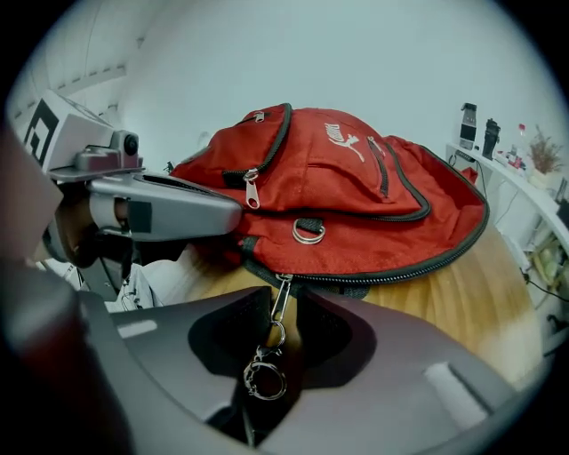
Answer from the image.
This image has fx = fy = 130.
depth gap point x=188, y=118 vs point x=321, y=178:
0.785 m
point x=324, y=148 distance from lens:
0.131 m
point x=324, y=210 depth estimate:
0.126 m
